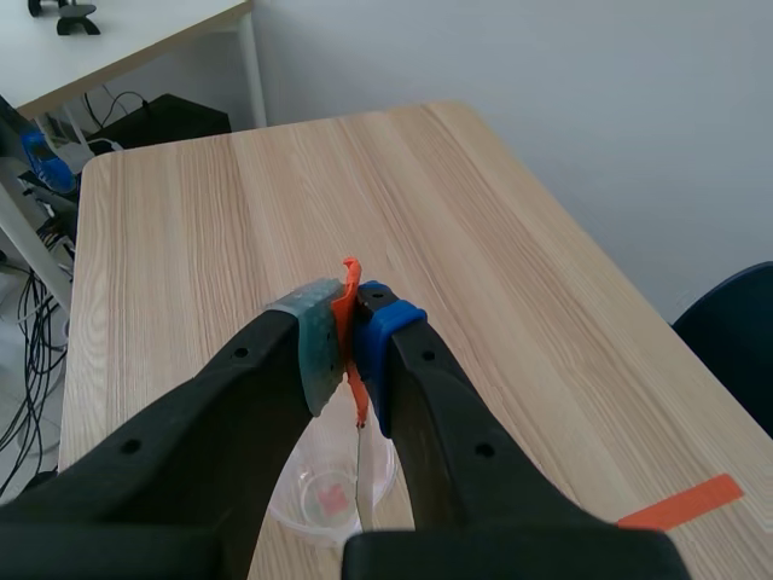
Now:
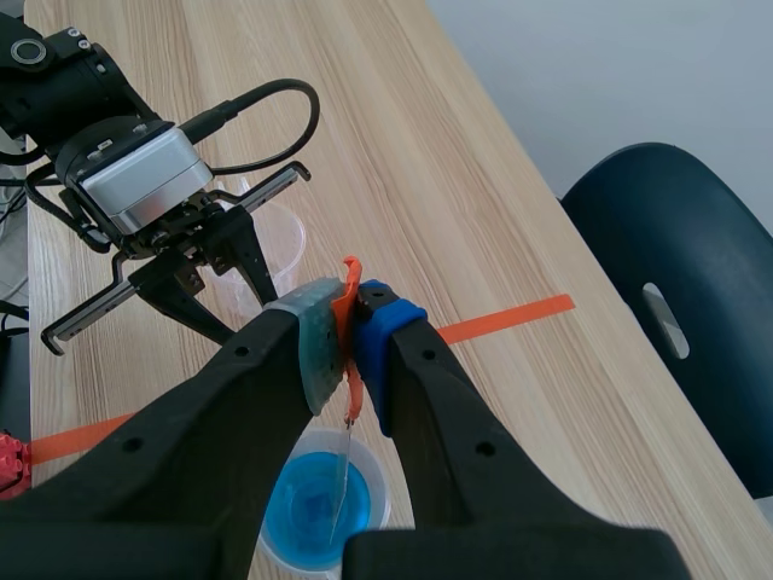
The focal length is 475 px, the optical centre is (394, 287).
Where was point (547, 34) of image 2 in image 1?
[614, 136]
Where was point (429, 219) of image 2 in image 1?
[529, 380]
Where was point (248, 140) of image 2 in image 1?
hidden
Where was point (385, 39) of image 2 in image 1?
[447, 164]
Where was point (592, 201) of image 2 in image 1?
[717, 331]
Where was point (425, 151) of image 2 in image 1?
[511, 291]
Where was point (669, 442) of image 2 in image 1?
out of view
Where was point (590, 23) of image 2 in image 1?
[662, 122]
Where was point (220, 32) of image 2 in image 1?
[273, 175]
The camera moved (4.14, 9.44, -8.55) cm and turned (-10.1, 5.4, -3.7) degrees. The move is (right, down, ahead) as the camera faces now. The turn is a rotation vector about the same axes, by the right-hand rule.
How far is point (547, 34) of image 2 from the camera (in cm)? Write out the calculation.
Same point in image 1: (614, 136)
Lens distortion: small
Without the rotation = (614, 136) rotated by (10.1, -5.4, 3.7) degrees = (587, 60)
Parallax in x = 587 - 547 = 40 px
Pixels from centre = 587 - 394 = 193 px
Depth = (focal length · move right - pixels from centre · move ahead) / parallax = (475 · 4.14 - 193 · (-8.55)) / 40 = (1966.5 - (-1650.15)) / 40 = 3616.65 / 40 = 90.4 cm
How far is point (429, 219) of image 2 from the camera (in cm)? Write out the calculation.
Same point in image 1: (529, 380)
Lens distortion: small
Without the rotation = (529, 380) rotated by (10.1, -5.4, 3.7) degrees = (476, 301)
Parallax in y = 301 - 219 = 82 px
Pixels from centre = 301 - 287 = 14 px
Depth = (focal length · move down - pixels from centre · move ahead) / parallax = (475 · 9.44 - 14 · (-8.55)) / 82 = (4484 - (-119.7)) / 82 = 4603.7 / 82 = 56.1 cm
